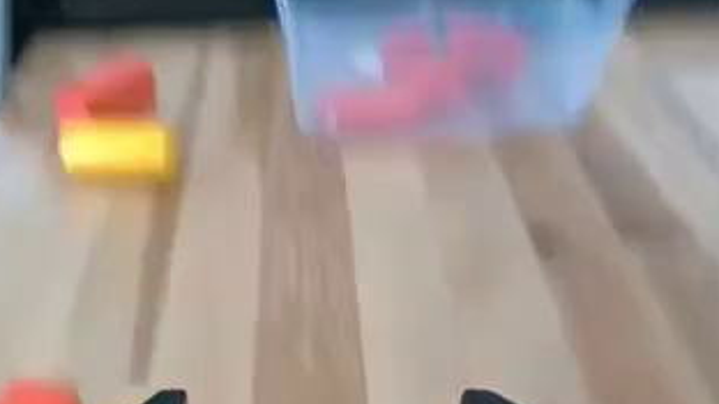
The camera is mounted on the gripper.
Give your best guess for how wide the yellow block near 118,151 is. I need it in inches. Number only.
1.3
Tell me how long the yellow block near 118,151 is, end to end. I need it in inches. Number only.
2.5
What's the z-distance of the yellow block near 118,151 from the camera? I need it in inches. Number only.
16.3
